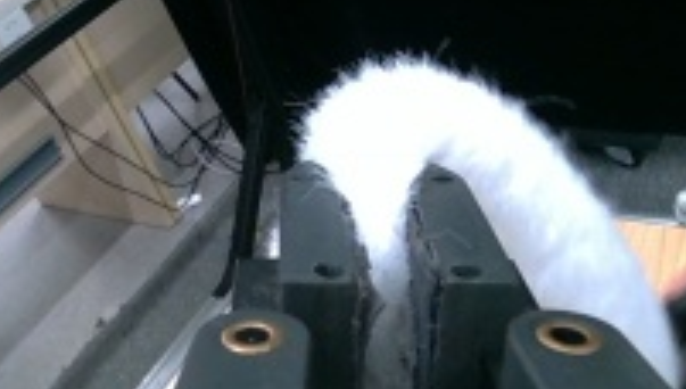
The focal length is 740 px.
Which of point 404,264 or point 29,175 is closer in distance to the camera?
point 404,264

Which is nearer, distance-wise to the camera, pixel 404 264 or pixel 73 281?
pixel 404 264

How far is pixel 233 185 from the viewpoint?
1.910 metres

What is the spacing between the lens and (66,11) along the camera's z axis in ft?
3.895

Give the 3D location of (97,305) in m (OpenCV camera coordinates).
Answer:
(-0.569, 0.256, 1.679)

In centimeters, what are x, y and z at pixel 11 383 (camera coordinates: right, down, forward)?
(-71.5, 40.9, 155.6)

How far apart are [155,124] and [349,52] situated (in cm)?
81.2

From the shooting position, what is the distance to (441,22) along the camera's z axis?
155.6 cm

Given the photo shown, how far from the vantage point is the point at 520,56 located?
152.5cm

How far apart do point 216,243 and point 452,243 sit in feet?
5.531

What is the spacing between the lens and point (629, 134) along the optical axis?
154.1cm

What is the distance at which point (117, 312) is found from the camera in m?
1.645

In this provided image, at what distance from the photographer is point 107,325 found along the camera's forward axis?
1.621 meters

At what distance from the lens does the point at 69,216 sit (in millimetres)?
2021

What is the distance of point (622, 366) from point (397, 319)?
0.105 feet

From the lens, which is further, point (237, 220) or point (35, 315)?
point (35, 315)

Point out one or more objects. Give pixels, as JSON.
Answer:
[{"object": "white fur", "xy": [486, 162]}]

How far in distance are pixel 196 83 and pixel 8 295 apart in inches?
36.74
